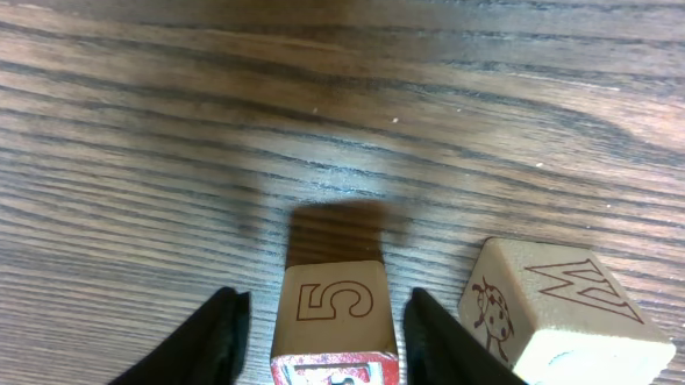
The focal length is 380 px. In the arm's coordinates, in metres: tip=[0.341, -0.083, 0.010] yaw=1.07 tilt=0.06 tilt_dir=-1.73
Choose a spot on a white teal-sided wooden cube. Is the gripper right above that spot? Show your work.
White teal-sided wooden cube: pixel (551, 314)
Spot straight below the gripper: (310, 310)
Error right in the image: about 0.052 m
Error up in the image: about 0.010 m
Image right, in the arm's axes = (cos(yaw), sin(yaw)) = (cos(1.07), sin(1.07)) = (0.480, 0.877)
Image up, in the arm's axes = (-sin(yaw), cos(yaw)) = (-0.877, 0.480)
Move = error right * image right + error up * image up = 0.052 * (0.480, 0.877) + 0.010 * (-0.877, 0.480) = (0.016, 0.050) m
Target = tip + move = (0.341, -0.083) + (0.016, 0.050) = (0.357, -0.033) m
Distance to move = sqrt(0.016^2 + 0.050^2) = 0.052 m
Lined up (within 0.02 m)? 0.052 >= 0.02, so no
